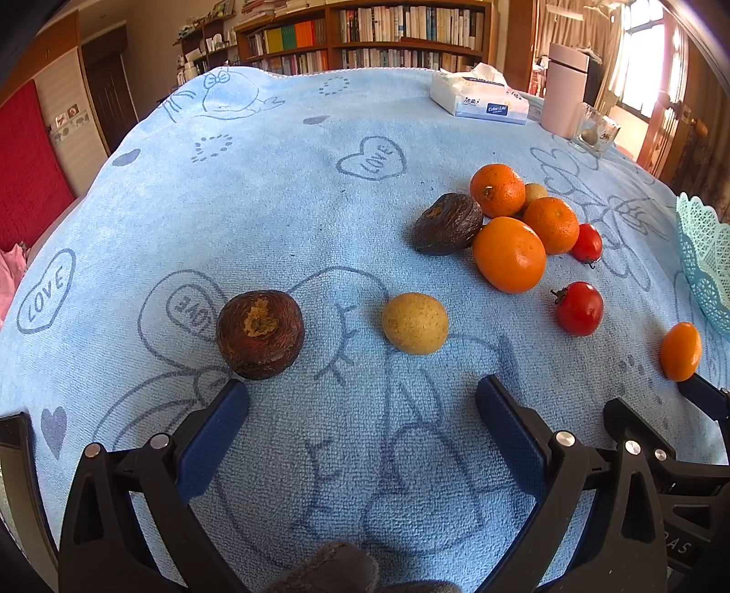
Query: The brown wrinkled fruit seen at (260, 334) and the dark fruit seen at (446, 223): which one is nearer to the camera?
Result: brown wrinkled fruit
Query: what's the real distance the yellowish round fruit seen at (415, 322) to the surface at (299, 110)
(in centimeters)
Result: 34.0
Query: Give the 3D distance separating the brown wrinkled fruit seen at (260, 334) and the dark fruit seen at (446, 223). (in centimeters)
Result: 10.2
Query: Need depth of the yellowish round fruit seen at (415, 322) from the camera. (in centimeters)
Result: 10.7
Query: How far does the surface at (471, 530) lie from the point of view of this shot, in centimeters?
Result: 7.1
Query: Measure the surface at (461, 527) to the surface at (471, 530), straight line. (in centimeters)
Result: 0.4
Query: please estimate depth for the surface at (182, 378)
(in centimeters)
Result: 10.8
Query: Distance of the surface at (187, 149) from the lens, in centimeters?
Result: 23.3
